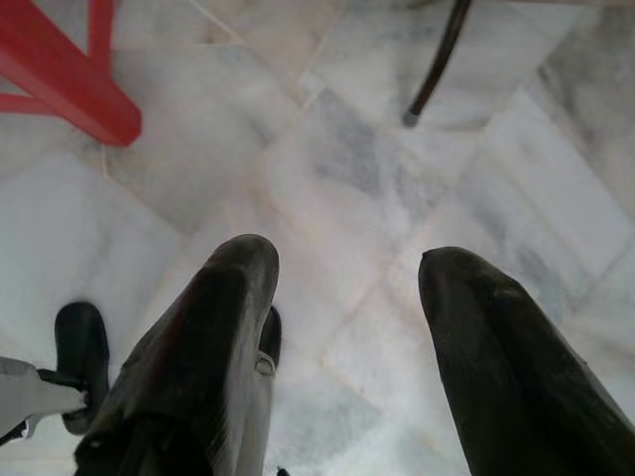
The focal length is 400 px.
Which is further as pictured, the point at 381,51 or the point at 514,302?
the point at 381,51

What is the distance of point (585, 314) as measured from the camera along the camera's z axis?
0.67m

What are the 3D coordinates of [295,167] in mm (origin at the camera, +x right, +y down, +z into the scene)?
(-33, -109, 656)

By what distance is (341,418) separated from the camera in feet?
2.07

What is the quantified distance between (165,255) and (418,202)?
421 millimetres

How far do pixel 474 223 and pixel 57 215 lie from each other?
679 mm

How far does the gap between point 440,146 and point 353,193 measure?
0.17 m

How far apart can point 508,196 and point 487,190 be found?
0.04 metres

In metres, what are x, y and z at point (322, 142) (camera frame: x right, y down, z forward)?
(0.013, -0.151, 0.660)

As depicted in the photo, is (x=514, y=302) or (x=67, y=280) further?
(x=67, y=280)

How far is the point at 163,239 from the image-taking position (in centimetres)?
63.8

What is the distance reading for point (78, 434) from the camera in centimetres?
60.3

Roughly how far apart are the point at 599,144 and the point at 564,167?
3.12 inches

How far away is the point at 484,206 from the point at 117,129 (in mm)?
600

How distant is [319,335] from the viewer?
0.64 metres

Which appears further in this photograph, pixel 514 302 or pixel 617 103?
pixel 617 103

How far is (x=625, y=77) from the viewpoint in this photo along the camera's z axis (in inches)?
27.59

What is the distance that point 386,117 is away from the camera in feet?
2.19

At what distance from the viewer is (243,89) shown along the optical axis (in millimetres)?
660

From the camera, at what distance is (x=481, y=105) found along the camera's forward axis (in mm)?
677

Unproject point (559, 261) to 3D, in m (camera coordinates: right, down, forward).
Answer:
(0.414, 0.047, 0.669)
